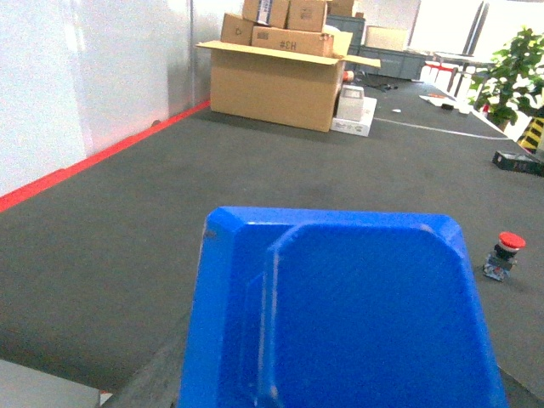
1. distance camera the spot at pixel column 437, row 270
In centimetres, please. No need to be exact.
approx. 6 cm
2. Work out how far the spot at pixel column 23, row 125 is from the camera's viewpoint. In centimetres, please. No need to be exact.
approx. 67 cm
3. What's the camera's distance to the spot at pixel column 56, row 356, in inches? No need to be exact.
approx. 16 in
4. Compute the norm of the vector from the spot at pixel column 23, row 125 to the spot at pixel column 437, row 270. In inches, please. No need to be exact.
approx. 33 in
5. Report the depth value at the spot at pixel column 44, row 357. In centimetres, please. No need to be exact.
approx. 40 cm
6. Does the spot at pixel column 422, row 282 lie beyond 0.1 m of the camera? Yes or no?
no
